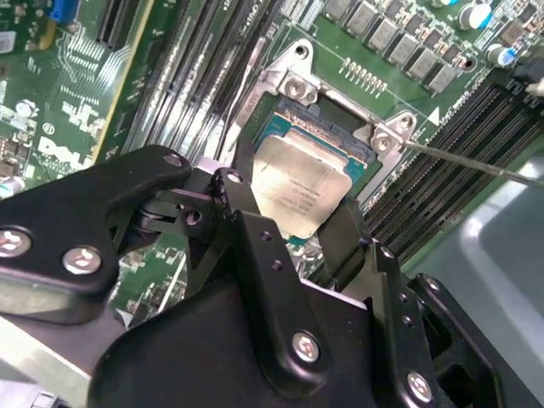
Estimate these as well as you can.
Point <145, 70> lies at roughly 12.9cm from the camera.
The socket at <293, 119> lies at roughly 14.3cm from the camera.
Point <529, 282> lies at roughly 13.8cm from the camera.
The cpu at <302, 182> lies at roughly 14.6cm from the camera.
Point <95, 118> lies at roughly 15.4cm from the camera.
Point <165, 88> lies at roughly 14.4cm from the camera.
